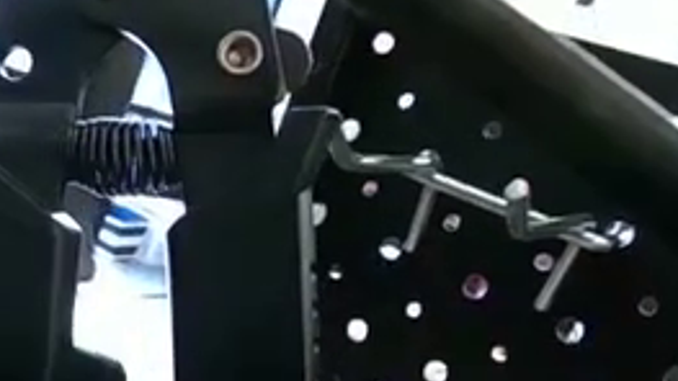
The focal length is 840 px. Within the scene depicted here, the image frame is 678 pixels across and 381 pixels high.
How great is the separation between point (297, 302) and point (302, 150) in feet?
0.059

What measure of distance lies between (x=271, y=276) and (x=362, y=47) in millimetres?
155

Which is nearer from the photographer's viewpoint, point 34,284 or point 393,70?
point 34,284

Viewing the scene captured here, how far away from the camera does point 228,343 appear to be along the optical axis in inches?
3.77

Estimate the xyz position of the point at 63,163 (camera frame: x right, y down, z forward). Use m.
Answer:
(-0.034, -0.004, 0.101)

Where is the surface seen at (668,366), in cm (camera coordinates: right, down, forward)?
(7.5, 4.2, 20.7)

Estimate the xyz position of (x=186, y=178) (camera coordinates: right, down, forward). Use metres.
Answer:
(-0.018, -0.001, 0.099)

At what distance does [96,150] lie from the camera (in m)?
0.103

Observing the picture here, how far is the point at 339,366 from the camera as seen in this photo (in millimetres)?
242

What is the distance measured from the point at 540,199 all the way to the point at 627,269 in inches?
1.02

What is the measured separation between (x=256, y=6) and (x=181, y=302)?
0.037 metres

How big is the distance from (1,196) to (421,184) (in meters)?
0.150

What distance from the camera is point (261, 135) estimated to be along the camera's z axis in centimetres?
10.1

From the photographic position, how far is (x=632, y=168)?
0.100 m

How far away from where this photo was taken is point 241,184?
0.099 meters

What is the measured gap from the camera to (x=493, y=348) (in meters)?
0.224

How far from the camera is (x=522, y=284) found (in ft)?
0.728

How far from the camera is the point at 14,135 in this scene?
100mm

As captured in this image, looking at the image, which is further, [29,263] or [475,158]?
[475,158]

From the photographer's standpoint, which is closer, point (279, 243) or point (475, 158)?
point (279, 243)
